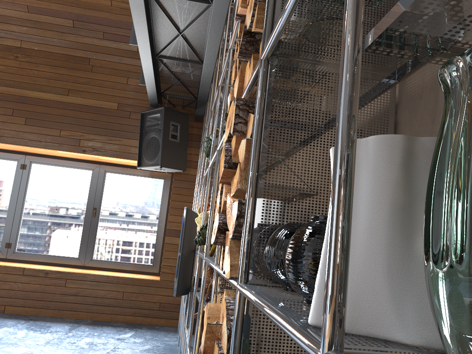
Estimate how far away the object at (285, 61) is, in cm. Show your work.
Edge pixels: (243, 93), (339, 66)
Physical span ≈ 30.1 cm
Span in pixels = √((339 − 243)² + (93 − 66)²) = 100 px
Focal length ≈ 410 px
Distance from the camera = focal length × physical span ÷ span in pixels = 410 × 30.1 ÷ 100 = 123.4 cm
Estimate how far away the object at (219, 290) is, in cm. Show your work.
Edge pixels: (205, 301), (229, 283)
Physical span ≈ 16.4 cm
Span in pixels = √((229 − 205)² + (301 − 283)²) = 30 px
Distance from the camera = focal length × physical span ÷ span in pixels = 410 × 16.4 ÷ 30 = 224.1 cm
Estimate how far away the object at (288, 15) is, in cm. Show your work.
Edge pixels: (268, 38), (343, 3)
Physical span ≈ 22.9 cm
Span in pixels = √((343 − 268)² + (38 − 3)²) = 83 px
Distance from the camera = focal length × physical span ÷ span in pixels = 410 × 22.9 ÷ 83 = 113.1 cm
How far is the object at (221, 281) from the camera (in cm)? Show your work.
Edge pixels: (209, 265), (209, 296)
Physical span ≈ 18.5 cm
Span in pixels = 296 − 265 = 31 px
Distance from the camera = focal length × physical span ÷ span in pixels = 410 × 18.5 ÷ 31 = 244.7 cm
